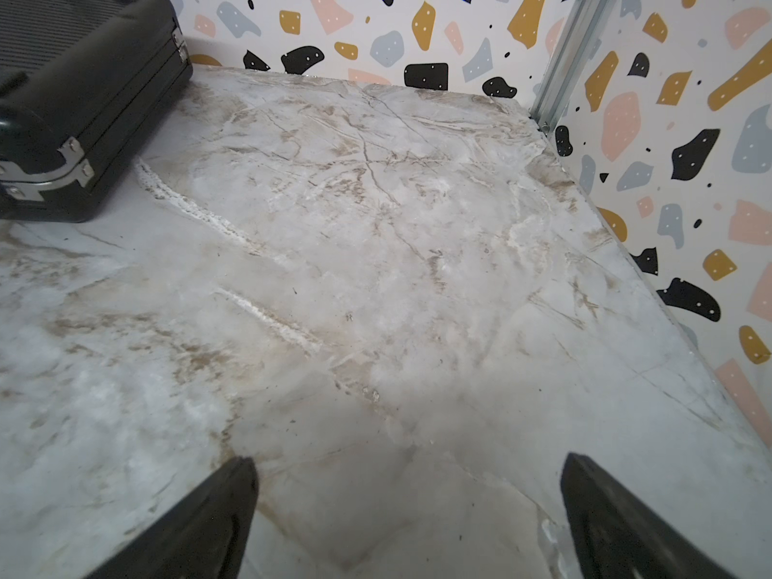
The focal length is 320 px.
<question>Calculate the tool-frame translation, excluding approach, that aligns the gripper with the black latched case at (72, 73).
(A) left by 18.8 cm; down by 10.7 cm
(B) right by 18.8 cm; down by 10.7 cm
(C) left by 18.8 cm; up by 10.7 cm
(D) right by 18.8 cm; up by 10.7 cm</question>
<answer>C</answer>
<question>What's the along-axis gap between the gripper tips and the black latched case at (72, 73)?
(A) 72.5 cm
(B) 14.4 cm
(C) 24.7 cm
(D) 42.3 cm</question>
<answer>B</answer>
